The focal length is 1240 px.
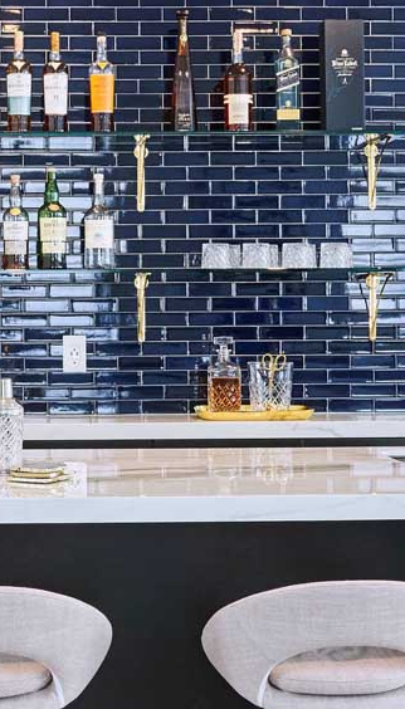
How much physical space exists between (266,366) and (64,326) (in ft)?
2.61

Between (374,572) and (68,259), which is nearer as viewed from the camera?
(374,572)

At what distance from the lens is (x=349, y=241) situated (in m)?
4.88

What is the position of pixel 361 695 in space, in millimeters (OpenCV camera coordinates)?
(278, 595, 2142)

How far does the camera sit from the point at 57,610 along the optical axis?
6.82 feet

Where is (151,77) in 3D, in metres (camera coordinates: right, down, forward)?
(-0.20, -1.05, 4.82)

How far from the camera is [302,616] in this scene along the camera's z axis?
2111 millimetres

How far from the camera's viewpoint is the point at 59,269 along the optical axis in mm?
4663

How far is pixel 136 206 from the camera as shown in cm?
480

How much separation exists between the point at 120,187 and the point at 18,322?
25.5 inches

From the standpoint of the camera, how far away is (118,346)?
4.81m

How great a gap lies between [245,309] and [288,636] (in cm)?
280

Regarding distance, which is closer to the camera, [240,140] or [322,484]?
[322,484]

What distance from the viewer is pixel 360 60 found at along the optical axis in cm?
477

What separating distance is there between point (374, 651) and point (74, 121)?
2901 millimetres

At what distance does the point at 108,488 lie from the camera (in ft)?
8.32

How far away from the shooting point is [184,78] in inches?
188

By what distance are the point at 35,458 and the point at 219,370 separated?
59.1 inches

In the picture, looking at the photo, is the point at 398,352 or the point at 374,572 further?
the point at 398,352

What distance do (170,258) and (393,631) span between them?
286 cm

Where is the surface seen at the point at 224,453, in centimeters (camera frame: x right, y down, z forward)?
(6, 26, 329)
